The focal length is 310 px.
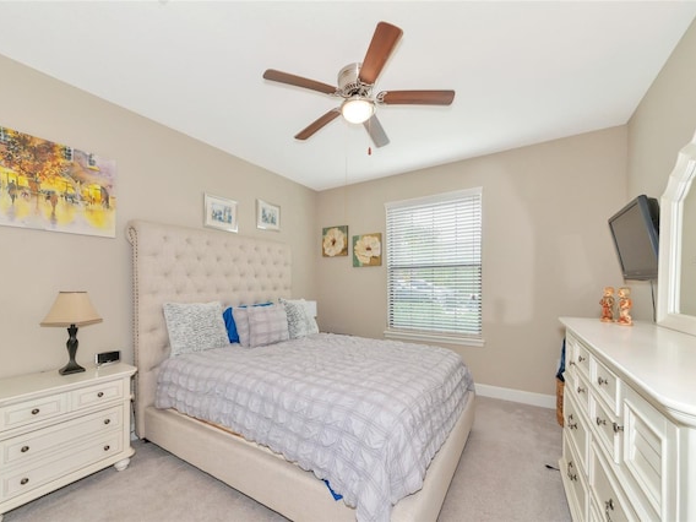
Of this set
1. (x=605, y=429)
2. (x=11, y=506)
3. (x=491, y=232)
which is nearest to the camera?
(x=605, y=429)

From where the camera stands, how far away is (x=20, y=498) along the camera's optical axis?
5.48 ft

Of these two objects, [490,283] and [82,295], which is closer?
[82,295]

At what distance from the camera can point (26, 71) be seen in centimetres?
204

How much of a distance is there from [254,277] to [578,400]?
307 centimetres

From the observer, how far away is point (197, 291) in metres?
2.92

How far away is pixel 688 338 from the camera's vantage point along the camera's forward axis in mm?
1474

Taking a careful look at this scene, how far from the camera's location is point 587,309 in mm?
3008

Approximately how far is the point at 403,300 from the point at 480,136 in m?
2.13

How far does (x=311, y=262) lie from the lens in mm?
4758

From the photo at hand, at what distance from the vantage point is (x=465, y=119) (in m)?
2.75

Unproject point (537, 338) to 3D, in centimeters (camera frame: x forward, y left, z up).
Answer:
(325, -199, -82)

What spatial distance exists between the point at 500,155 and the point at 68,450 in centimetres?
447

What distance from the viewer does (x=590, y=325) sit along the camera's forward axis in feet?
6.44

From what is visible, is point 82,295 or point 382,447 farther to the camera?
point 82,295

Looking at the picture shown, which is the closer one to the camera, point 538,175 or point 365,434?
point 365,434

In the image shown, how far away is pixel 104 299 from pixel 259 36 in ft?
7.38

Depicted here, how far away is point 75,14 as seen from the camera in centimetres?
165

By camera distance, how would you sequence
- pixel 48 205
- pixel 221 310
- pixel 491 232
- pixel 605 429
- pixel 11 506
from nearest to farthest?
pixel 605 429, pixel 11 506, pixel 48 205, pixel 221 310, pixel 491 232

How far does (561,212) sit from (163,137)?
3.97 meters

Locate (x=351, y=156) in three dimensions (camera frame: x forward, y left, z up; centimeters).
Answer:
(354, -3, 121)

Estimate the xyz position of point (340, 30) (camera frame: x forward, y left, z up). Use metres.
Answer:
(1.75, 0.05, 1.32)

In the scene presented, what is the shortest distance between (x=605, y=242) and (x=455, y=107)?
1958 millimetres
